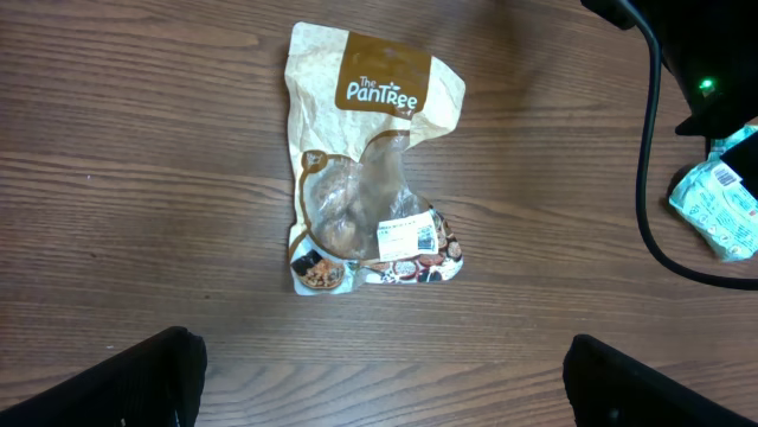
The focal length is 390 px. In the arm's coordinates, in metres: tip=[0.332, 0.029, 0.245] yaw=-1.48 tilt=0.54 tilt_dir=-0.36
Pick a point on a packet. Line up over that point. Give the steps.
Packet: pixel (374, 93)
Going straight down, the gripper lands at: (308, 261)
Error right in the picture ≈ 0.043 m
Error up in the picture ≈ 0.130 m
Picture right, in the arm's axes = (cos(yaw), sin(yaw)) = (cos(-1.48), sin(-1.48)) = (0.091, -0.996)
Picture up, in the arm's axes = (-sin(yaw), cos(yaw)) = (0.996, 0.091)
Move = error right × picture right + error up × picture up = 0.043 × (0.091, -0.996) + 0.130 × (0.996, 0.091) = (0.133, -0.031) m
Goal = tip + move = (0.332, 0.029) + (0.133, -0.031) = (0.465, -0.002) m
Distance to move = √(0.133² + (-0.031)²) = 0.137 m
Lined up before the move (within 0.02 m)? 0.137 ≥ 0.02, so no
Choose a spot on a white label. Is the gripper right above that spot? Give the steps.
White label: pixel (406, 235)
Going straight down, the gripper lands at: (308, 261)
Error right in the picture ≈ 0.074 m
Error up in the picture ≈ 0.022 m
Picture right, in the arm's axes = (cos(yaw), sin(yaw)) = (cos(-1.48), sin(-1.48)) = (0.091, -0.996)
Picture up, in the arm's axes = (-sin(yaw), cos(yaw)) = (0.996, 0.091)
Move = error right × picture right + error up × picture up = 0.074 × (0.091, -0.996) + 0.022 × (0.996, 0.091) = (0.029, -0.072) m
Goal = tip + move = (0.332, 0.029) + (0.029, -0.072) = (0.361, -0.043) m
Distance to move = √(0.029² + (-0.072)²) = 0.078 m
Lined up (within 0.02 m)? 0.078 ≥ 0.02, so no
